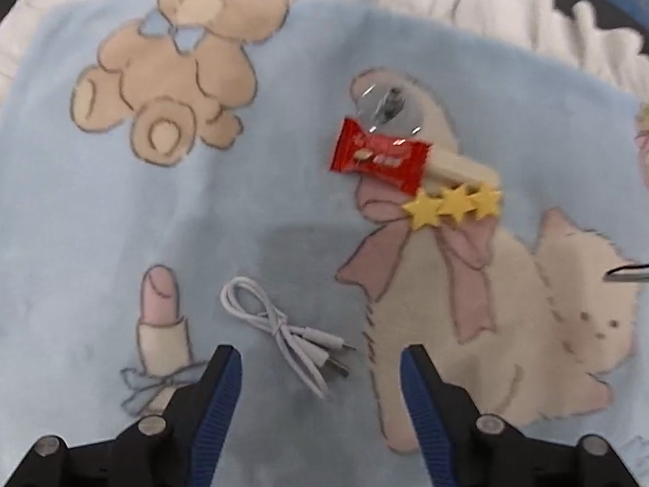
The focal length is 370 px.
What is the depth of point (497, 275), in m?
0.195
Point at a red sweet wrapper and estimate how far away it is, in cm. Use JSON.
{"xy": [392, 159], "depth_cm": 18.2}
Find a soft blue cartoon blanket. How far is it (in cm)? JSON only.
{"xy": [165, 137], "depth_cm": 17.7}
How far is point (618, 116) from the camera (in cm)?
23.2
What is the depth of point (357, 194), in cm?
19.0
